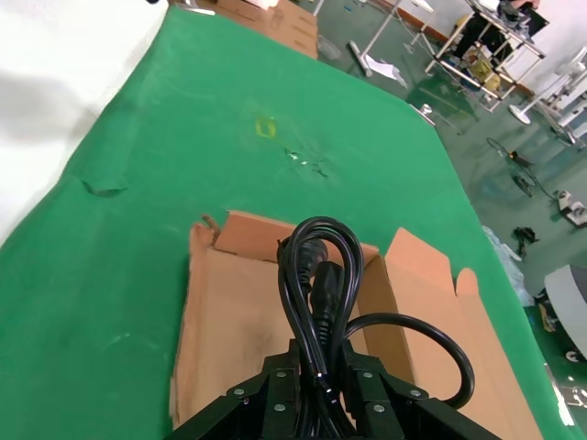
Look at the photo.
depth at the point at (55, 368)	245 mm.
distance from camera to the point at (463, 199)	691 mm.
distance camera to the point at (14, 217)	294 mm.
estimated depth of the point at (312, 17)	1911 mm.
